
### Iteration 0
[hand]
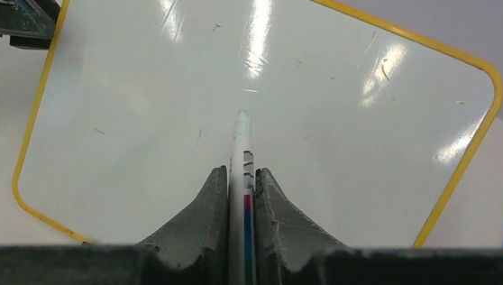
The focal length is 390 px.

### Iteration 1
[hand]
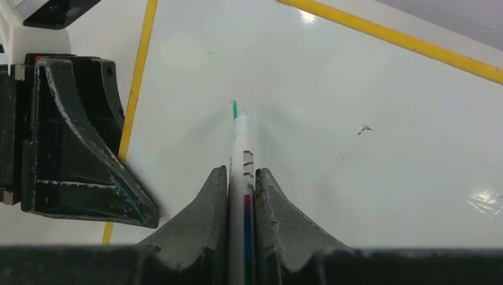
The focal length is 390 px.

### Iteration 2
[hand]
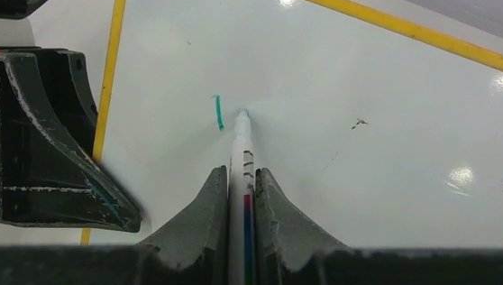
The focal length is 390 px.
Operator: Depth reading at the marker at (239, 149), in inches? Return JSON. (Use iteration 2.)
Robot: {"answer_in": 6.2}
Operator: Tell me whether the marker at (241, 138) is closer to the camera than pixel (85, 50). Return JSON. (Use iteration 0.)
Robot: {"answer": true}
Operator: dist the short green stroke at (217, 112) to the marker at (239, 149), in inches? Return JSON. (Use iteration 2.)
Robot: {"answer_in": 2.2}
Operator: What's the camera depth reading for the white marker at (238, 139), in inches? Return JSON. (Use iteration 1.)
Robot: {"answer_in": 6.6}
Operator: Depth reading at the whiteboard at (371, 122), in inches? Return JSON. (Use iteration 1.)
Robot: {"answer_in": 7.9}
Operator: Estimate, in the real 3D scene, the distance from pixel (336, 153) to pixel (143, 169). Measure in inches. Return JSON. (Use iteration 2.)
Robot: {"answer_in": 4.5}
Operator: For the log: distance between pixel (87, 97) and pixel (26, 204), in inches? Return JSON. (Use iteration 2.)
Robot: {"answer_in": 3.1}
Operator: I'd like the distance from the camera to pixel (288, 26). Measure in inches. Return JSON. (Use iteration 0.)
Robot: {"answer_in": 11.4}
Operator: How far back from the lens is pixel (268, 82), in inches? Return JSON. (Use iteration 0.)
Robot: {"answer_in": 11.8}
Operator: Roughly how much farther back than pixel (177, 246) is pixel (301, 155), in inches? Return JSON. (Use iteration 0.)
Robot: {"answer_in": 9.0}
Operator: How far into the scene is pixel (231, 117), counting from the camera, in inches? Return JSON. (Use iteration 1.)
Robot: {"answer_in": 8.9}
